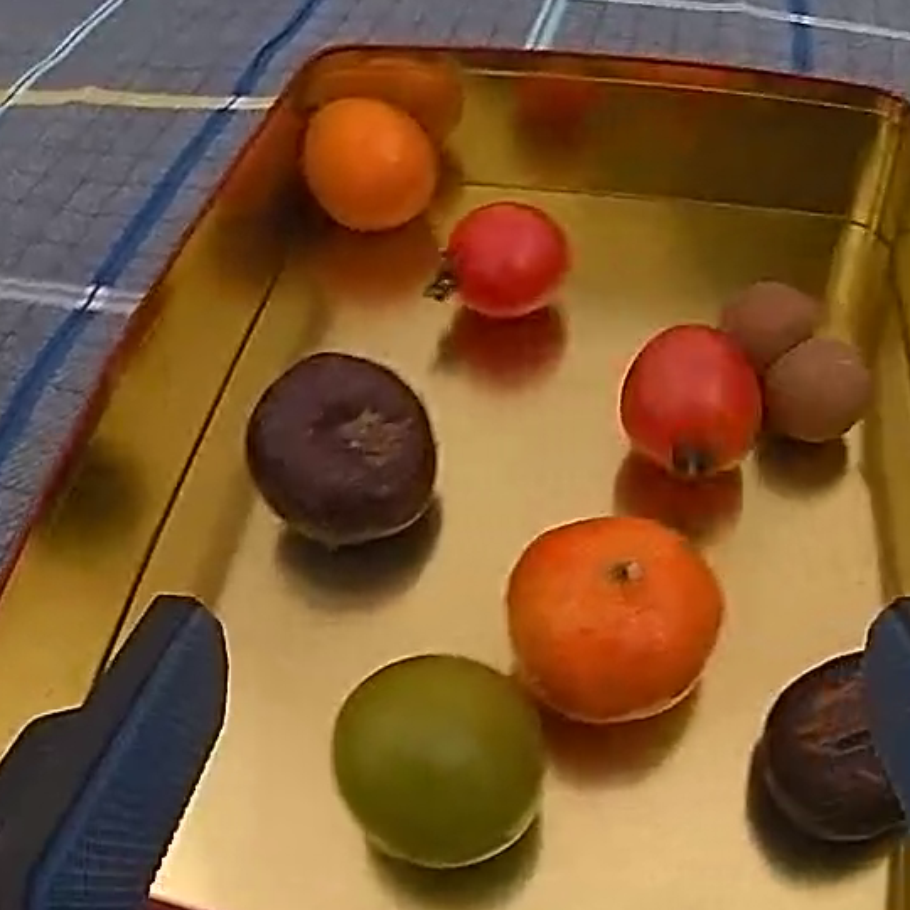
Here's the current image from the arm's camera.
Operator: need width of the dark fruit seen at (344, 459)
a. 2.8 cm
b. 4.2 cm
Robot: b
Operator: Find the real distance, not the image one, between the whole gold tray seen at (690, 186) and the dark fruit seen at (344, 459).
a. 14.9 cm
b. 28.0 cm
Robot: a
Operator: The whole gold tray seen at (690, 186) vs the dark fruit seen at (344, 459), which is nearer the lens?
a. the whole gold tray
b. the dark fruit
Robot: b
